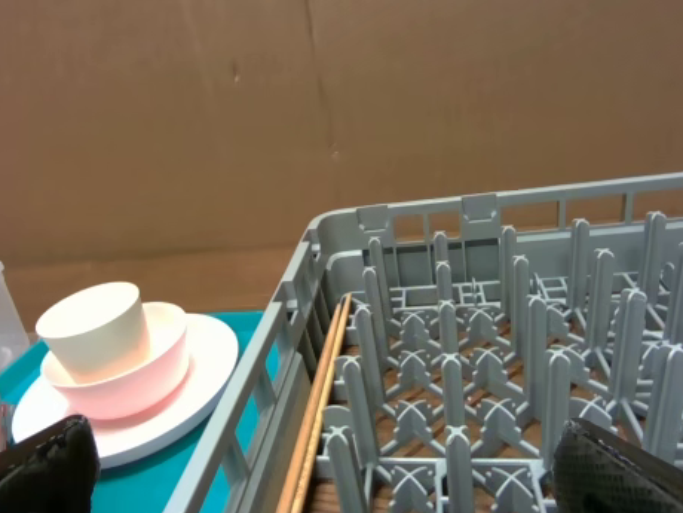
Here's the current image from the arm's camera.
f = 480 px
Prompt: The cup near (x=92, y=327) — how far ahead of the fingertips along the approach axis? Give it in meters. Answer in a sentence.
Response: The cup near (x=92, y=327) lies ahead of the gripper tips, along the gripper axis, by 0.229 meters.

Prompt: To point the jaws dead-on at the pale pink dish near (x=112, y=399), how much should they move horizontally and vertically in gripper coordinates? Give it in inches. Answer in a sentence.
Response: In the gripper's own frame, pointing the fingers straight at the pale pink dish near (x=112, y=399) calls for a shift of 6.5 inches left and 6.9 inches down.

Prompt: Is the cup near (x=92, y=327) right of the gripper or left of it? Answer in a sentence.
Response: Aligning the TCP with the cup near (x=92, y=327) requires a shift to the left.

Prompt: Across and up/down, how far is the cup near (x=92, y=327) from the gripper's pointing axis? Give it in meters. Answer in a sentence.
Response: The sideways and vertical offset from the gripper's axis to the cup near (x=92, y=327) is 0.172 meters left and 0.117 meters down.

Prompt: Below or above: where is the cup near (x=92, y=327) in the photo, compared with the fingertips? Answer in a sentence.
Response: The cup near (x=92, y=327) appears above the fingertips in the photo.

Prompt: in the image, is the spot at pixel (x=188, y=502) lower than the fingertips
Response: Yes.

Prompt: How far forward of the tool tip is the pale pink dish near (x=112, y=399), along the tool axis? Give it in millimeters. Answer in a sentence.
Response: The remaining forward travel before the fingers are even with the pale pink dish near (x=112, y=399) is 220 millimeters.

